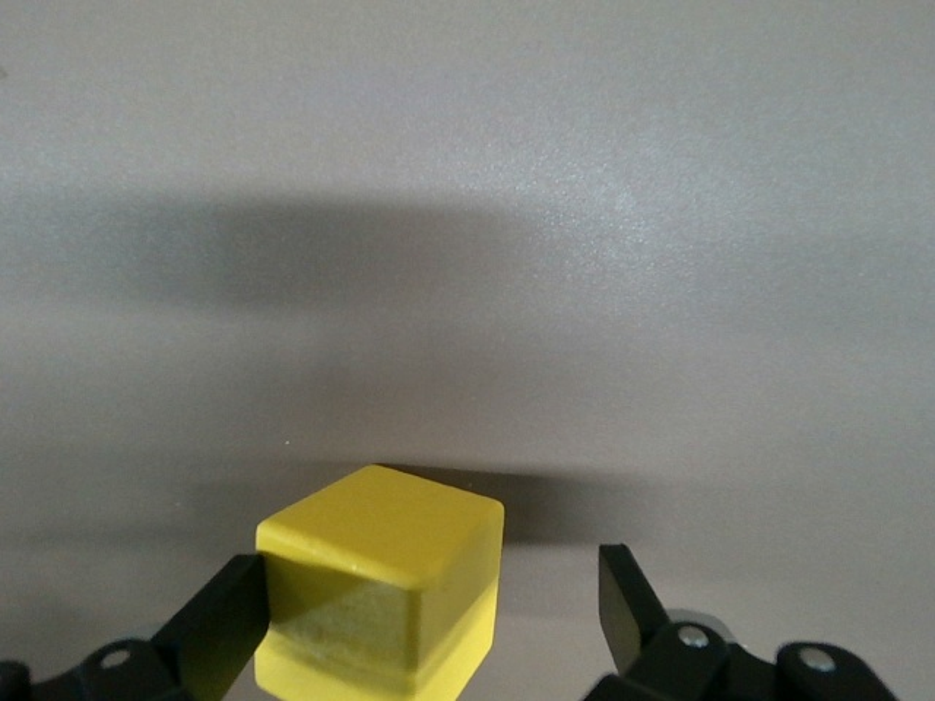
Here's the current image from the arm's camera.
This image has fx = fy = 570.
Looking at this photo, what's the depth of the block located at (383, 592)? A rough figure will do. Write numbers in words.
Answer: Five inches.
